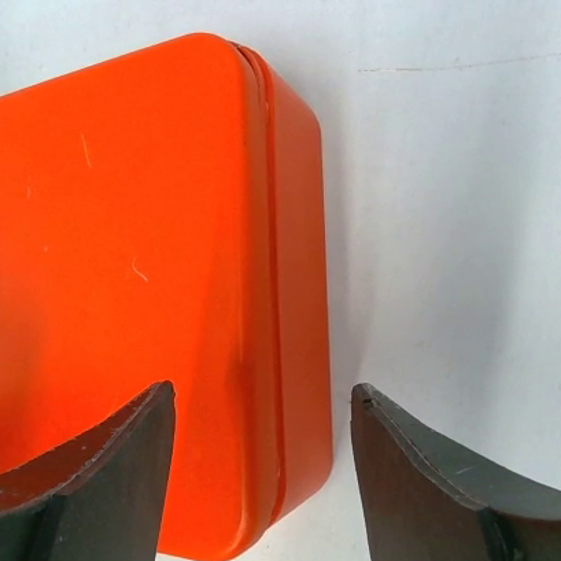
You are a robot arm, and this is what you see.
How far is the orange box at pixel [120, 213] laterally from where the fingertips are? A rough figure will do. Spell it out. five centimetres left
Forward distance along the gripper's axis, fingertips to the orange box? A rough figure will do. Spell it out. eight centimetres
